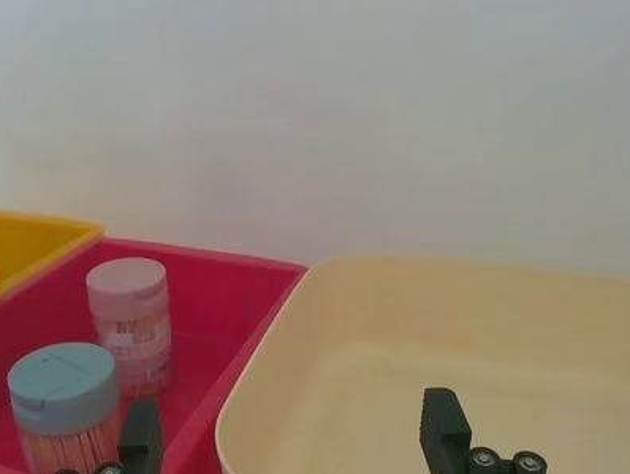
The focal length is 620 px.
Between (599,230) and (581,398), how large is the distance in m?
0.124

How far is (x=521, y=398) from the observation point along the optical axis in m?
0.415

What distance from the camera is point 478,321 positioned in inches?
17.17

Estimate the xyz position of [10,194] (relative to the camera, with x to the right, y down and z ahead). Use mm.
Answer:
(-301, -42, 596)

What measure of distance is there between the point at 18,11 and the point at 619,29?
46.3 centimetres

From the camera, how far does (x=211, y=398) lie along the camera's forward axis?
0.944ft

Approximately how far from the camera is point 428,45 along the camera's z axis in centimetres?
44.9

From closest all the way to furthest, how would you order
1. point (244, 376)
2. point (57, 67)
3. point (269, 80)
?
point (244, 376), point (269, 80), point (57, 67)

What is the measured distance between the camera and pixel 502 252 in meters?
0.490

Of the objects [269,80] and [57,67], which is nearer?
[269,80]

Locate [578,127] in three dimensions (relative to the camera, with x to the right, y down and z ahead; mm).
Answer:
(179, -74, 443)

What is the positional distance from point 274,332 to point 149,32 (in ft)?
0.959

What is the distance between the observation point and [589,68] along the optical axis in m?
0.427

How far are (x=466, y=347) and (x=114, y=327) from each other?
24.1 centimetres

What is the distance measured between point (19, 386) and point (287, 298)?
0.543 ft

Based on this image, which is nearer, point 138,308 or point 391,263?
point 138,308

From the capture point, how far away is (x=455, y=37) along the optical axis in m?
0.442

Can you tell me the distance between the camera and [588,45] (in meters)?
0.422

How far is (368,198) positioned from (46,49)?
1.000ft

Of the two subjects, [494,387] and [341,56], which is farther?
[341,56]

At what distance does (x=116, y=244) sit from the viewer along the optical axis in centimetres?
45.8

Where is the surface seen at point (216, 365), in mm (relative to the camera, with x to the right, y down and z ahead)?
(-70, 91, 431)

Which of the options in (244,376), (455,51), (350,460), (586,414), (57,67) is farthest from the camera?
(57,67)
